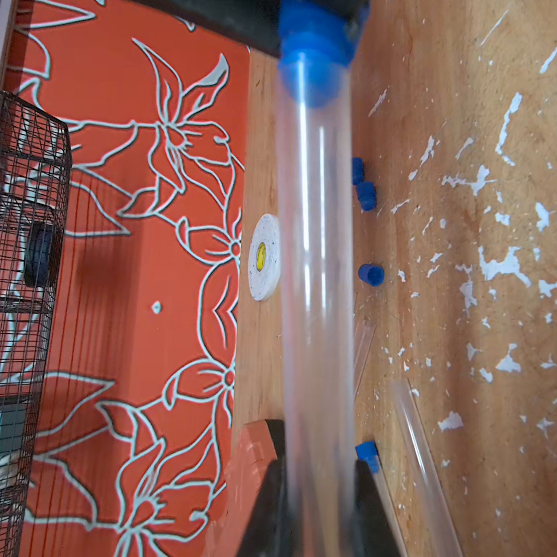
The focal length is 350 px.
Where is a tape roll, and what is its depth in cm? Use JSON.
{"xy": [265, 248], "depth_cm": 51.8}
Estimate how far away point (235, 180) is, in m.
0.722
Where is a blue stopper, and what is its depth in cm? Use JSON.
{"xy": [371, 274], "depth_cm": 28.3}
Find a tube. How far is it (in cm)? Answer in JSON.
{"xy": [423, 465], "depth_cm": 23.1}
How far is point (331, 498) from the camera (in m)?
0.069
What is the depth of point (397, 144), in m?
0.285
